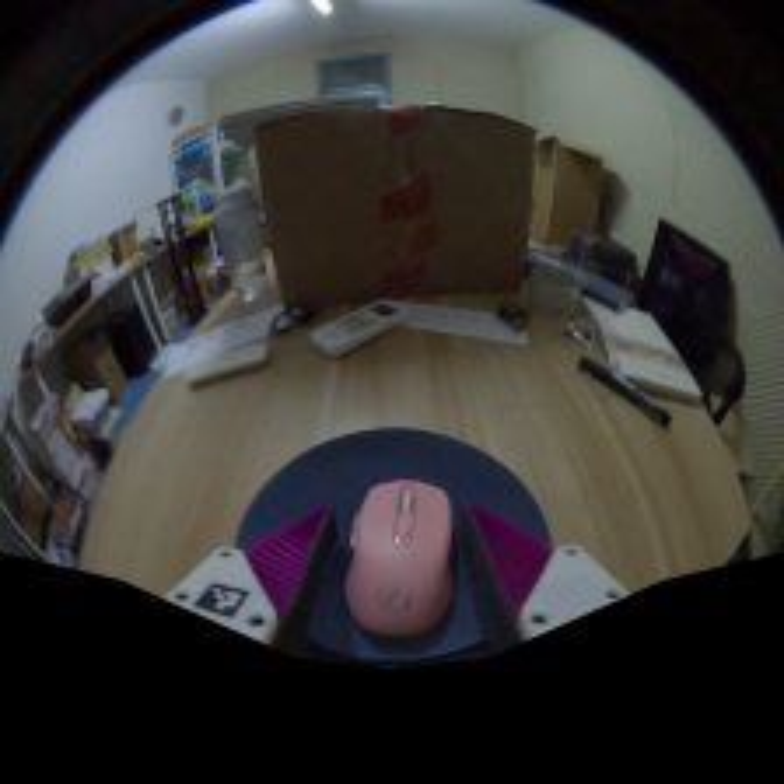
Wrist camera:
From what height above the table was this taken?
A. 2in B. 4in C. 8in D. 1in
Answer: C
